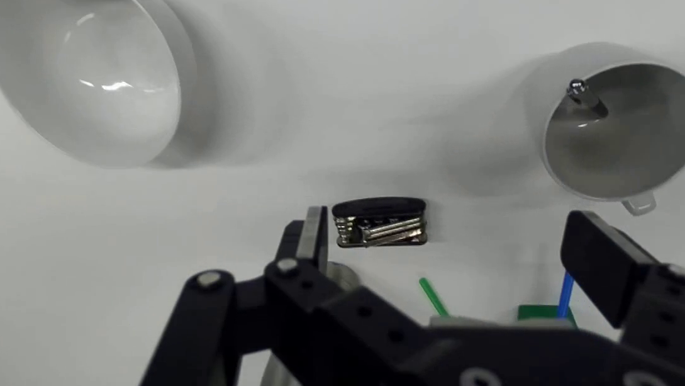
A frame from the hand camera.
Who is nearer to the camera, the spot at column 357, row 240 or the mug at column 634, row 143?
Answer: The mug at column 634, row 143
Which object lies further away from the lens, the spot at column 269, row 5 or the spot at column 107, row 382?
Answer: The spot at column 107, row 382
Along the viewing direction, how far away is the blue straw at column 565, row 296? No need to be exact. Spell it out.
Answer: Fifteen inches
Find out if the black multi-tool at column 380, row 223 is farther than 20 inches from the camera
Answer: Nope
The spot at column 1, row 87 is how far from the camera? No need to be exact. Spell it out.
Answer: Thirteen inches
